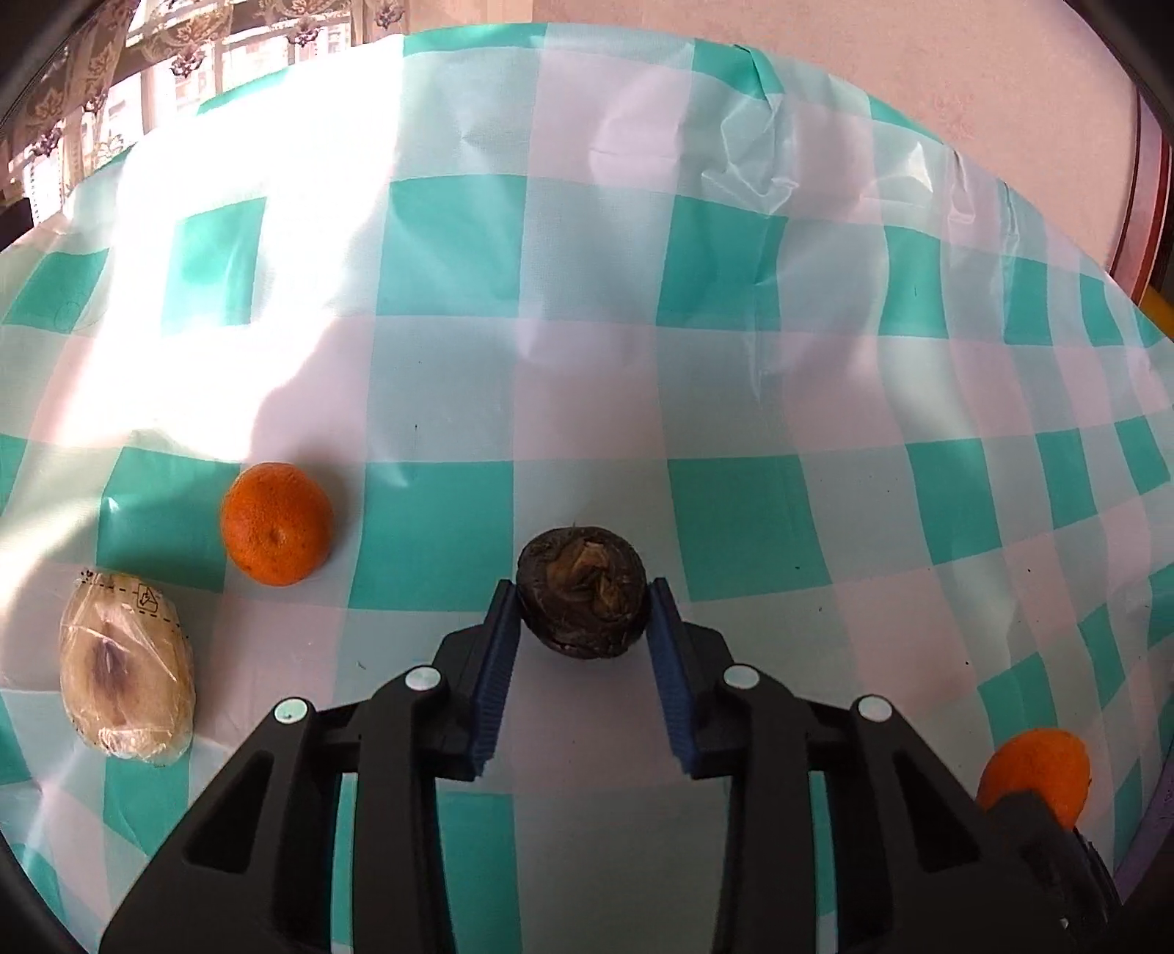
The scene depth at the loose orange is 0.115 meters.
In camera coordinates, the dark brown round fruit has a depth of 0.108 meters.
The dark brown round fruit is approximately 0.033 meters in width.
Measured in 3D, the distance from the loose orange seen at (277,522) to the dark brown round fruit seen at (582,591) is 0.094 meters.
